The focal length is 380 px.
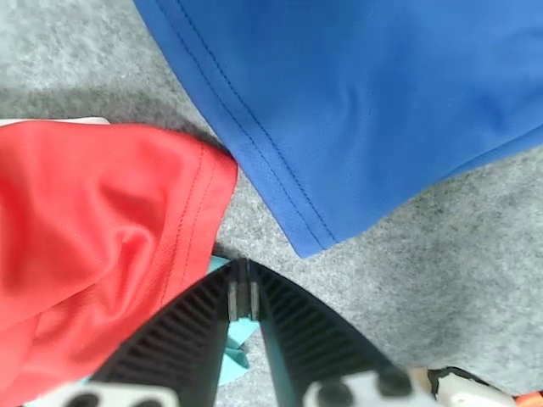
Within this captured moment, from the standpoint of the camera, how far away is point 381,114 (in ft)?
0.548

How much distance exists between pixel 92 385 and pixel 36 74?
13.8 cm

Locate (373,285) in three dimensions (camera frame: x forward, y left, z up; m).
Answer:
(0.214, -0.057, -0.045)

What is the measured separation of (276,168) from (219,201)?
3.2 centimetres

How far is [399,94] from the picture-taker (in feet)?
0.540

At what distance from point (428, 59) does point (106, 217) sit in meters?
0.146

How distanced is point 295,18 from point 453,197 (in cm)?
11.6

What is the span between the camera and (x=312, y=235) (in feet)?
0.600

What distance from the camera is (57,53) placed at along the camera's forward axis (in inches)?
6.16

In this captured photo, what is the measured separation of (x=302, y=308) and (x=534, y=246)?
6.62 inches

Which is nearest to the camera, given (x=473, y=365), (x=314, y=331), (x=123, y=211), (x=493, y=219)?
(x=314, y=331)

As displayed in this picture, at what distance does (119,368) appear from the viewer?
8.1 cm

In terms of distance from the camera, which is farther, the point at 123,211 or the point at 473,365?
the point at 473,365

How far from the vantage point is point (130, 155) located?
0.152 meters

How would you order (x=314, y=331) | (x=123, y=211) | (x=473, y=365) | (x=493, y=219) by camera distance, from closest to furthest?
(x=314, y=331) → (x=123, y=211) → (x=493, y=219) → (x=473, y=365)

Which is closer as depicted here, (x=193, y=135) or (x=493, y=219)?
(x=193, y=135)

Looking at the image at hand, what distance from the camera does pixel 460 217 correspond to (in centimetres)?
19.8

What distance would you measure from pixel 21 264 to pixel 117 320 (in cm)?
4.3

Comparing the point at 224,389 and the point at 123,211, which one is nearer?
the point at 123,211

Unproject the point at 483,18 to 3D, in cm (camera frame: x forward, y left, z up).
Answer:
(15.7, -8.7, 7.6)

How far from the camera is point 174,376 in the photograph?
0.270 feet

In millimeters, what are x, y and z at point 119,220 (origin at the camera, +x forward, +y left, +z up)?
(152, 60, -7)

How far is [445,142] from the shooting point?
6.86 inches
